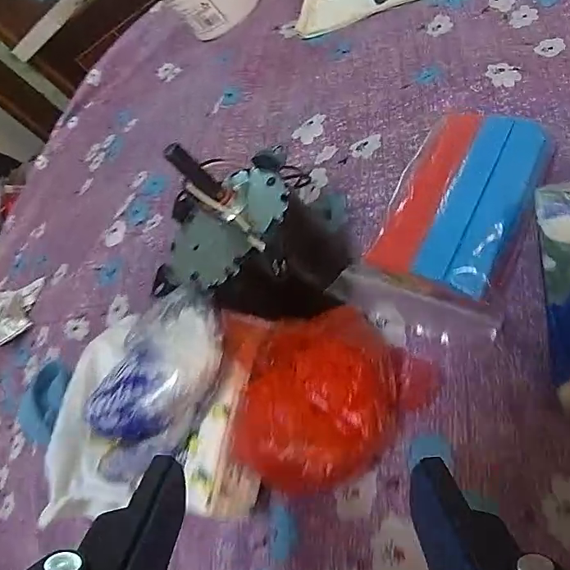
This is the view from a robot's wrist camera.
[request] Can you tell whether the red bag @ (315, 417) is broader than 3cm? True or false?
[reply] true
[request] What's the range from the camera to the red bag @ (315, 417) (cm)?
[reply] 15.7cm
